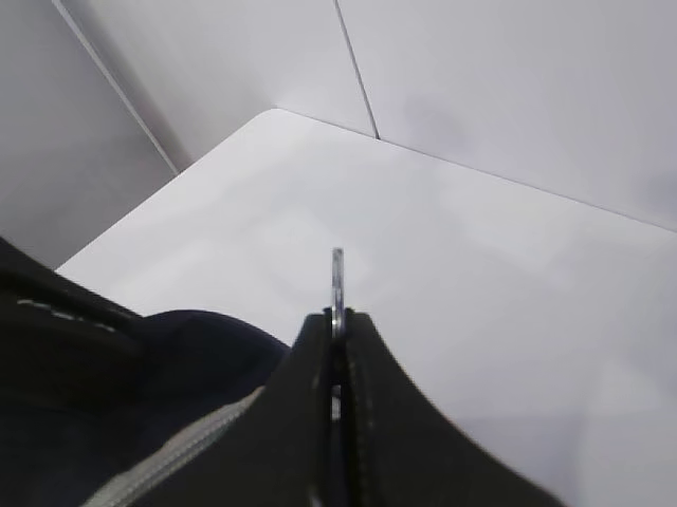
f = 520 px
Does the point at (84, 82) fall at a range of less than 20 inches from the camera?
no

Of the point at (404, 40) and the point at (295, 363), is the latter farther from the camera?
no

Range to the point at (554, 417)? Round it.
about 13 inches

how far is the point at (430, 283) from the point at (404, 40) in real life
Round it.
about 8 inches

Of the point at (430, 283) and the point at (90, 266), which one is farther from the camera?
the point at (90, 266)

